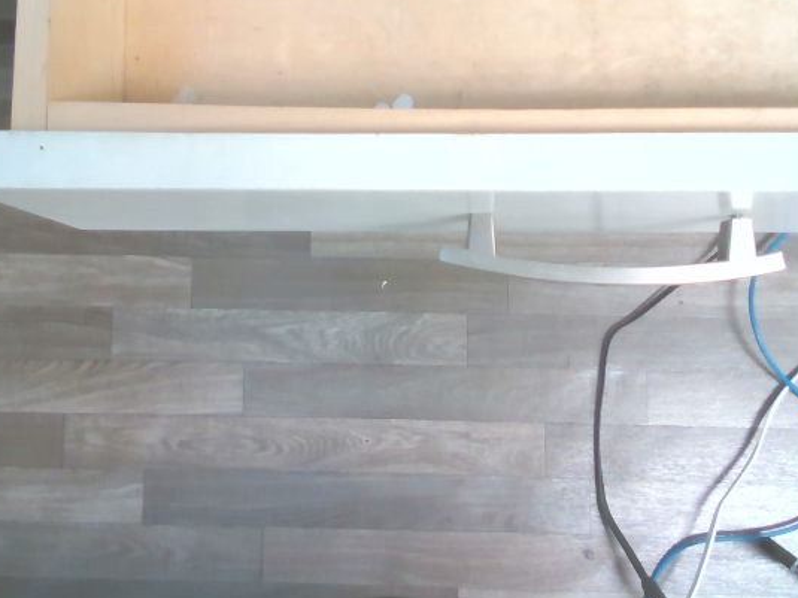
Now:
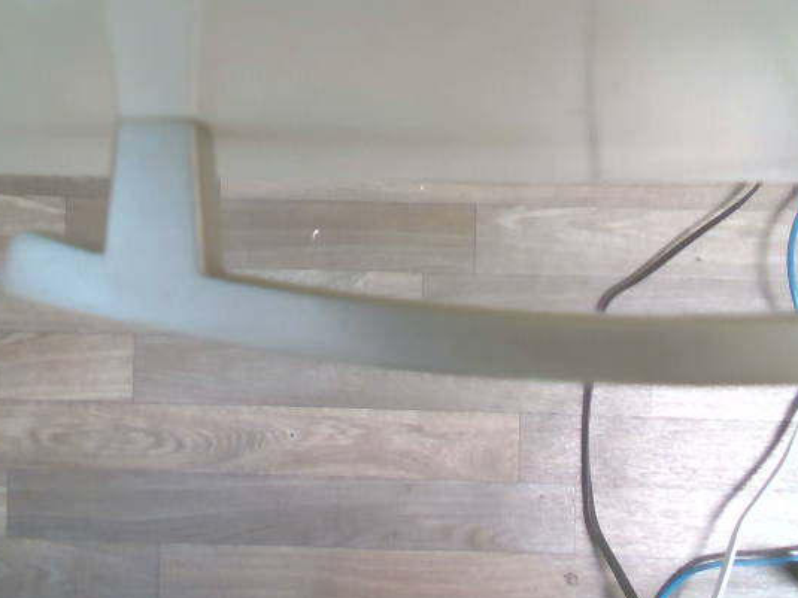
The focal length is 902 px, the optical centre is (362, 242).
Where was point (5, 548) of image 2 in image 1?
[140, 532]
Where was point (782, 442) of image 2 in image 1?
[751, 444]
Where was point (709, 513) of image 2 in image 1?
[695, 501]
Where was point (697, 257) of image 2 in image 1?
[680, 300]
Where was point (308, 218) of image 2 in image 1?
[378, 272]
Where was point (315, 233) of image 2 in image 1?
[384, 283]
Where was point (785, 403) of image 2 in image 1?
[752, 413]
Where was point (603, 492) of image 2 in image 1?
[612, 485]
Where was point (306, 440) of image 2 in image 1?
[378, 445]
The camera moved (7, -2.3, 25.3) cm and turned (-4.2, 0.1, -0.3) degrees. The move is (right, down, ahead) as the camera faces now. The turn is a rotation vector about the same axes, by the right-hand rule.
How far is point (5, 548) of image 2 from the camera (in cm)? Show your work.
In image 1: (140, 532)
Lens distortion: small
With the camera's turn undone = (140, 532) rotated by (4.2, -0.1, 0.3) degrees = (142, 460)
Parallax in x = 142 - 5 = 137 px
Pixels from centre = 142 - 362 = -220 px
Depth = (focal length * move right - pixels from centre * move ahead) / parallax = (902 * 7 - (-220) * 25.3) / 137 = (6314 - (-5566)) / 137 = 11880 / 137 = 86.7 cm
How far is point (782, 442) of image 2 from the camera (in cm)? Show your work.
In image 1: (751, 444)
Lens distortion: small
With the camera's turn undone = (751, 444) rotated by (4.2, -0.1, 0.3) degrees = (743, 377)
Parallax in y = 377 - 442 = -65 px
Pixels from centre = 377 - 242 = 135 px
Depth = (focal length * move down - pixels from centre * move ahead) / parallax = (902 * (-2.3) - 135 * 25.3) / (-65) = (-2074.6 - 3415.5) / (-65) = -5490.1 / (-65) = 84.5 cm
